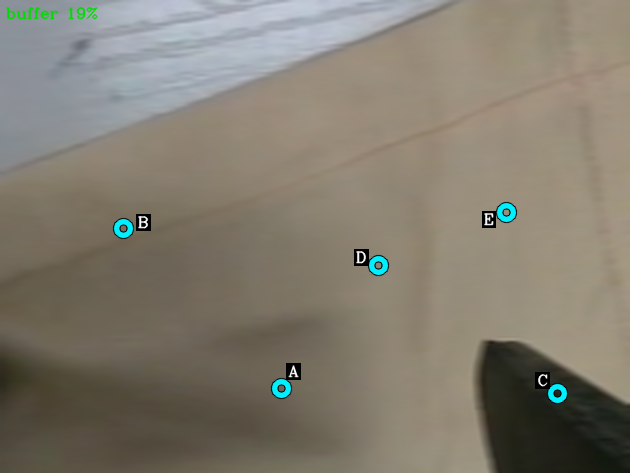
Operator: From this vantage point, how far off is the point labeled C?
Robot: 4.6 inches.
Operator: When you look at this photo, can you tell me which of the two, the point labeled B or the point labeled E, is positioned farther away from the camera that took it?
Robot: The point labeled E.
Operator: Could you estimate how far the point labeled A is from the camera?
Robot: 6.8 inches.
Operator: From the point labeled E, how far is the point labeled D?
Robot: 1.2 inches.
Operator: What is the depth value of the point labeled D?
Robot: 7.0 inches.
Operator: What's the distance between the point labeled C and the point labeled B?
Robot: 3.0 inches.
